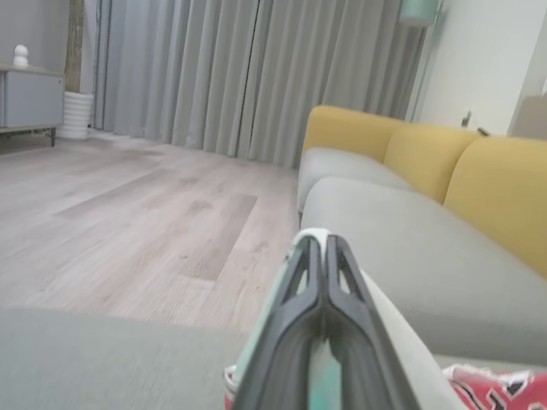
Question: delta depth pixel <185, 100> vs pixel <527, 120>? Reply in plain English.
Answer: 2.10 m more distance.

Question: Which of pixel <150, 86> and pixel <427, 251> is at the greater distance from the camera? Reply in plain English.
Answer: That's pixel <150, 86>.

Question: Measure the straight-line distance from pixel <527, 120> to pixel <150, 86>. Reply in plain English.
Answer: ~3.21 m

